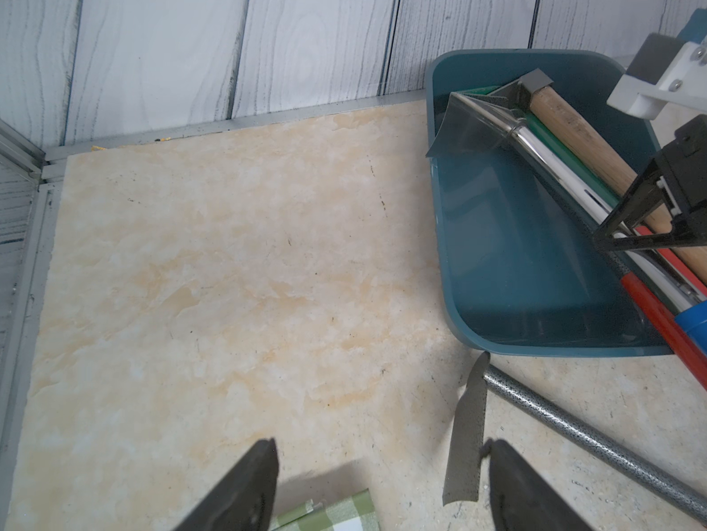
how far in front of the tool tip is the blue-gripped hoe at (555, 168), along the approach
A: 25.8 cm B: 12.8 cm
A
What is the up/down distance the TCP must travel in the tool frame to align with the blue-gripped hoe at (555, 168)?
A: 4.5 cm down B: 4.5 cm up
B
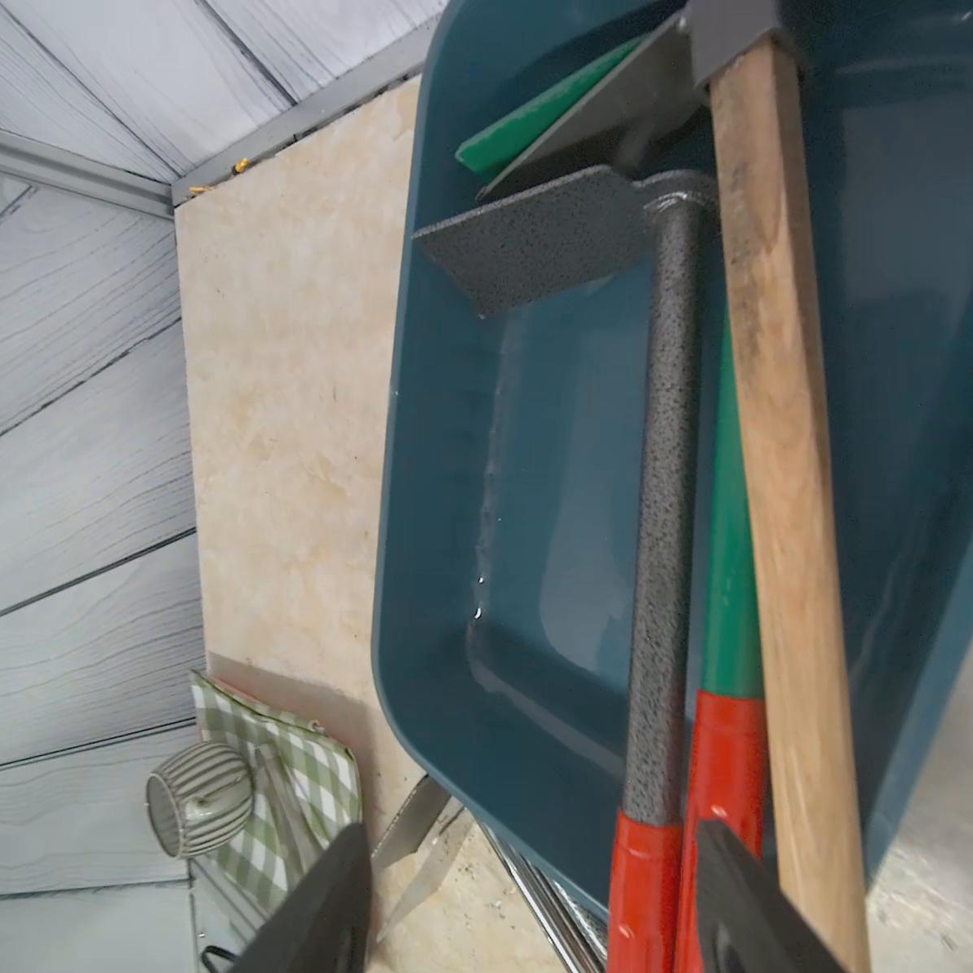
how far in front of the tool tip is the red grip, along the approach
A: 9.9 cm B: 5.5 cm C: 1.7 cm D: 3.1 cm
B
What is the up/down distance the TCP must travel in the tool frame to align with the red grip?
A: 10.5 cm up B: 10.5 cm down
B
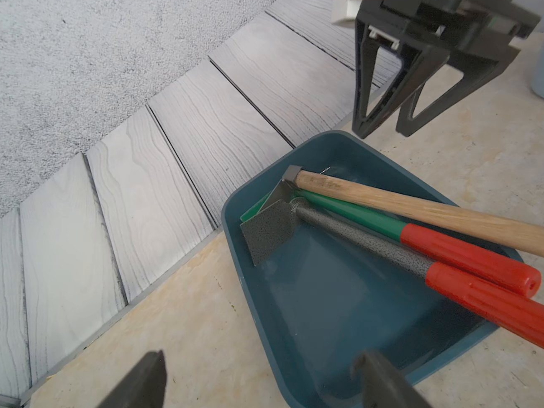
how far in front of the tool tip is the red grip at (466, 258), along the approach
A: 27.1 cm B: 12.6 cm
B
